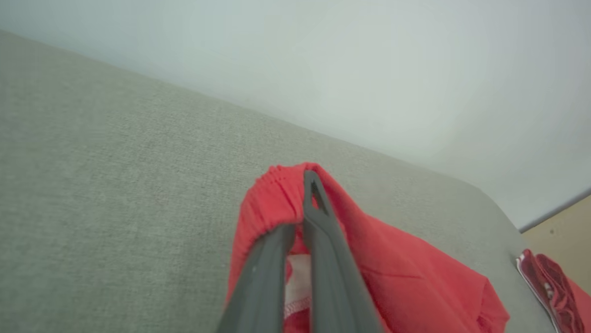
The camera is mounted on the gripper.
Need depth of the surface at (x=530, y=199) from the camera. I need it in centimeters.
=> About 90.2 cm.
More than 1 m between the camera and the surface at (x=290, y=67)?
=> Nope.
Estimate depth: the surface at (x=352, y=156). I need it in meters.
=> About 0.363 m.
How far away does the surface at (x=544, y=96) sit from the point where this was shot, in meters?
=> About 0.567 m.
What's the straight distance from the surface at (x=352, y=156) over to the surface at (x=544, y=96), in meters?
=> About 0.589 m.
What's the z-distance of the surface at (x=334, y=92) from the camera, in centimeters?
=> About 49.4 cm.
